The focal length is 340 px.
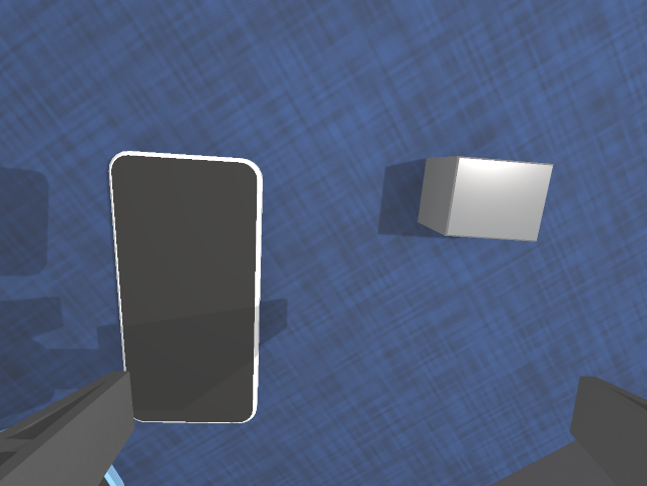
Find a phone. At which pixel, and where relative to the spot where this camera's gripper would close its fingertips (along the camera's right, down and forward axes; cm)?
[188, 284], offset (-7.9, -1.5, 10.1)

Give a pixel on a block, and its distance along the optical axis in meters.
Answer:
(484,197), 0.147 meters

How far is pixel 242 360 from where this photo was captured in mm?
191

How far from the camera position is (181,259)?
176 millimetres

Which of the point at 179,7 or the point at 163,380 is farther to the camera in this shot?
the point at 163,380

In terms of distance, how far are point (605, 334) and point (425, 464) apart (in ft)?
0.464

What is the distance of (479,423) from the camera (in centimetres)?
22.0

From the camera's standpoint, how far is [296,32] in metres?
0.163

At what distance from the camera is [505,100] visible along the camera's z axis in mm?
175

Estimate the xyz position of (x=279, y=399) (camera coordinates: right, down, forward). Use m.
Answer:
(-0.027, 0.096, 0.207)

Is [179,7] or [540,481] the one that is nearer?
[179,7]

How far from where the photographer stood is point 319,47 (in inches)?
6.48

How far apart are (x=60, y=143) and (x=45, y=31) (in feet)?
0.163

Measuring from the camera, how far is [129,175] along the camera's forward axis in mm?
165

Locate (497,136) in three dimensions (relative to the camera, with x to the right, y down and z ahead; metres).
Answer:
(0.093, -0.057, 0.179)

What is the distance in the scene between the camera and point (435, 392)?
8.37 inches

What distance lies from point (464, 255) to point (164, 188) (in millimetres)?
166

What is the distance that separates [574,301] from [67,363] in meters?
0.302

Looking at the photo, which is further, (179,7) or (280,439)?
(280,439)
